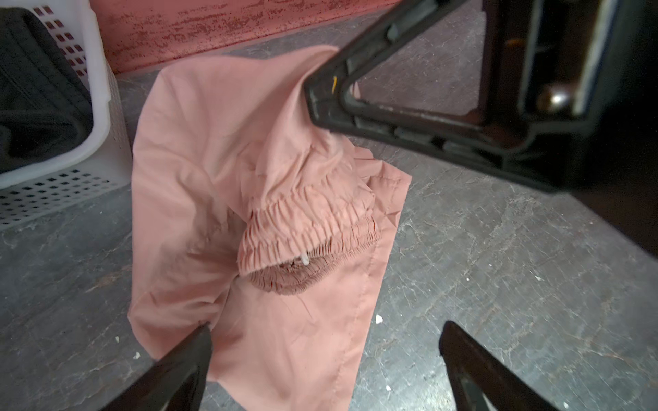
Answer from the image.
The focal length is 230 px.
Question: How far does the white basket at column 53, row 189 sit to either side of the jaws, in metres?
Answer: left: 0.284 metres

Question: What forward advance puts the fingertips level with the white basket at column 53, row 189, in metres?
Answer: 0.166 metres

